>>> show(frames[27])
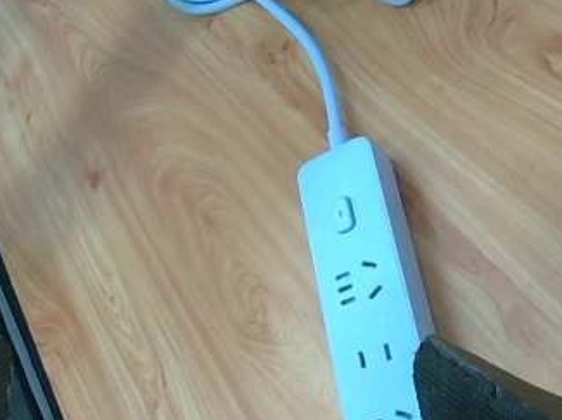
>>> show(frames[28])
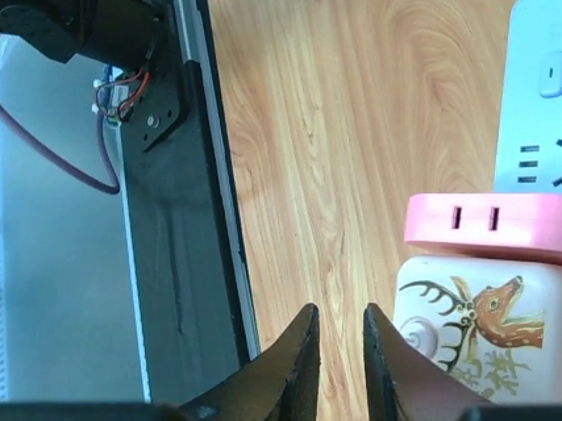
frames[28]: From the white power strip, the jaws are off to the left as seen in the photo.
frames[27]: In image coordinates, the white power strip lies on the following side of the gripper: right.
